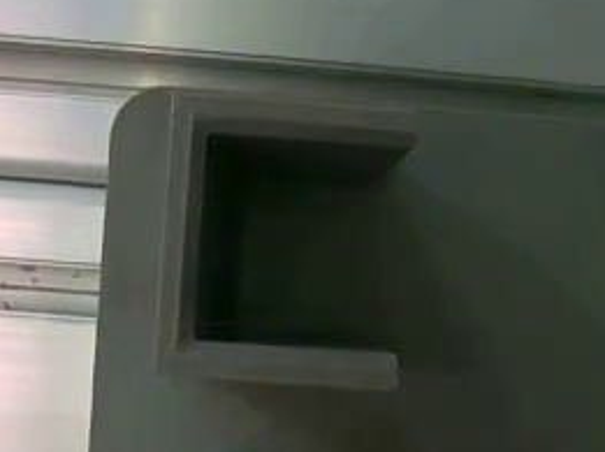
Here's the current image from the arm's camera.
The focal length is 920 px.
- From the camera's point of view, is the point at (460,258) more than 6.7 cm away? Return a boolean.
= true
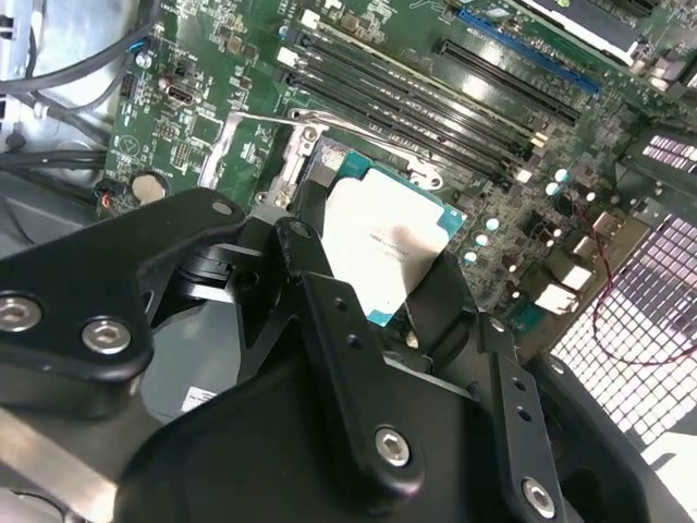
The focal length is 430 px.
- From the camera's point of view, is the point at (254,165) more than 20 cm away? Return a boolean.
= true
